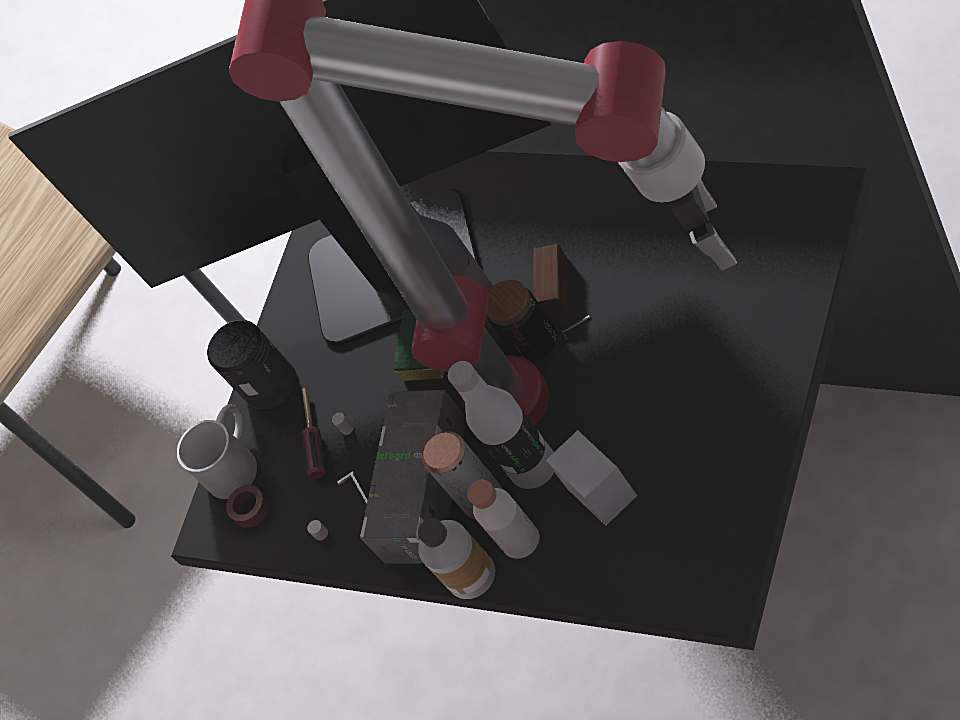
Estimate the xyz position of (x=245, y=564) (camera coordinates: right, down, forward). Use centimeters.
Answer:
(-28.5, 24.9, 267.0)

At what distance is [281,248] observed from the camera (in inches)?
154.78

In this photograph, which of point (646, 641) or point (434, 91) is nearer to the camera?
point (434, 91)

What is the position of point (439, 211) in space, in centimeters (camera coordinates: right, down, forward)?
(-5.2, -19.0, 281.5)

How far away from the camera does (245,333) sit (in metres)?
2.702

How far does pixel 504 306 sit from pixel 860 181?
450 mm

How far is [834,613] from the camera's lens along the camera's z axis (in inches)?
125.88

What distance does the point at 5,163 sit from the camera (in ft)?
11.890

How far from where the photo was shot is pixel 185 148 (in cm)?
254.4

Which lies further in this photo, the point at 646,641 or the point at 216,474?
the point at 646,641

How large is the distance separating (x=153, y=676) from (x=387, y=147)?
131.0cm

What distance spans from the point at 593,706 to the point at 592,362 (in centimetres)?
82.0

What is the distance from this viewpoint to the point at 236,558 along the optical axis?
2679mm

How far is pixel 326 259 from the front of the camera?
284.6cm

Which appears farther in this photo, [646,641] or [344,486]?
[646,641]

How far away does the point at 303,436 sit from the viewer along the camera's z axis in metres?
2.703

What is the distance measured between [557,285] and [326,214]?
292 mm

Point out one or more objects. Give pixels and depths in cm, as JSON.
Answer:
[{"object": "screwdriver", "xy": [312, 444], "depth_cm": 269.0}, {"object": "can", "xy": [455, 467], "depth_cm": 246.9}]
